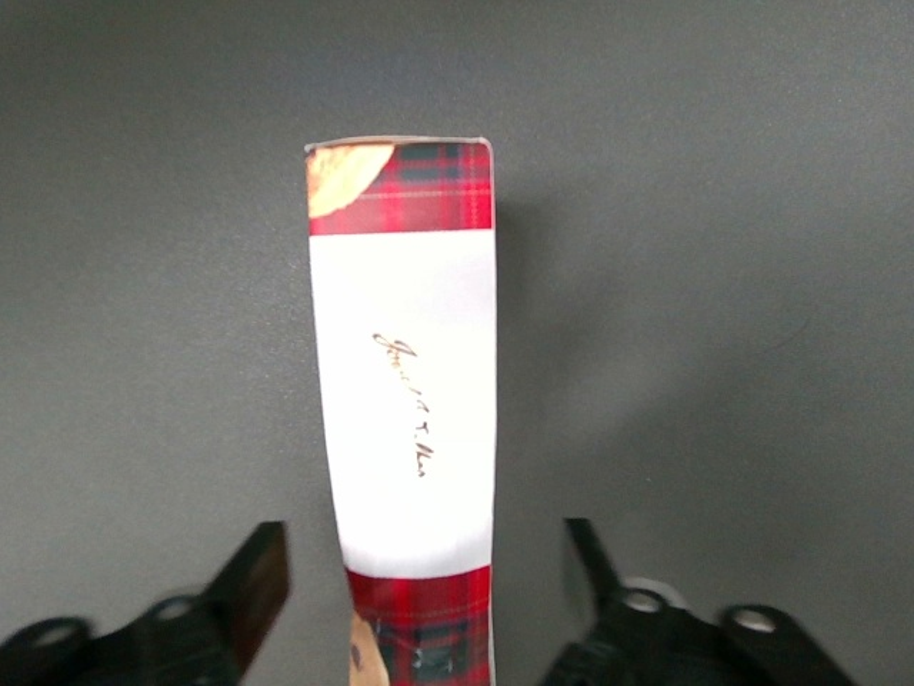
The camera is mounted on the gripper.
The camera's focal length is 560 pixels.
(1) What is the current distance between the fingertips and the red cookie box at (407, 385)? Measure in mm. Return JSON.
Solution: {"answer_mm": 61}
